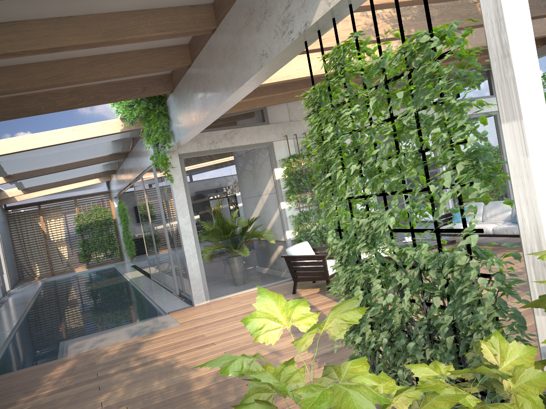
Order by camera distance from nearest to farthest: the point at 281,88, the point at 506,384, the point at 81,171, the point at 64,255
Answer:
the point at 506,384
the point at 281,88
the point at 81,171
the point at 64,255

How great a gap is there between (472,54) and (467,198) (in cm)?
67

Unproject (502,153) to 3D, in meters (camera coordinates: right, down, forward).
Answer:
(5.45, -1.22, 11.23)

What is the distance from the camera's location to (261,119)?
8.91 m

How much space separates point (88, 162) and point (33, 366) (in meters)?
7.26

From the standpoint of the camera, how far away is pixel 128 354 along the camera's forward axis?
19.6 ft

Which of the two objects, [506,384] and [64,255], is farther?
[64,255]

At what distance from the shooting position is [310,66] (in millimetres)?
3384

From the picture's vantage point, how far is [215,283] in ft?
27.6

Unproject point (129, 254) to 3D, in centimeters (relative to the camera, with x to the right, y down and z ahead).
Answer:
(-573, 202, 1894)

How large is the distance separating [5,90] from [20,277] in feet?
56.1

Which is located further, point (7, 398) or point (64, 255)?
point (64, 255)

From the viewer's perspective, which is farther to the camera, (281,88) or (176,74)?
(281,88)

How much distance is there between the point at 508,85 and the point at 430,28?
571mm

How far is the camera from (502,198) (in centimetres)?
1117

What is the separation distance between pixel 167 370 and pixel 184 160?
412cm

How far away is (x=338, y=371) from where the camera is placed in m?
1.00

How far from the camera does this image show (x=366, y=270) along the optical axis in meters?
3.20

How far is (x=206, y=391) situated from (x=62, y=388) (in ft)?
6.20

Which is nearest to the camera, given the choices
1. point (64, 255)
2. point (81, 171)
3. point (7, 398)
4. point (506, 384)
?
point (506, 384)

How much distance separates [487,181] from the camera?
2180 mm

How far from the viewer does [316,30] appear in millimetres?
3187

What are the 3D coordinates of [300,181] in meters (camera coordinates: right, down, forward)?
(0.51, -0.42, 8.84)
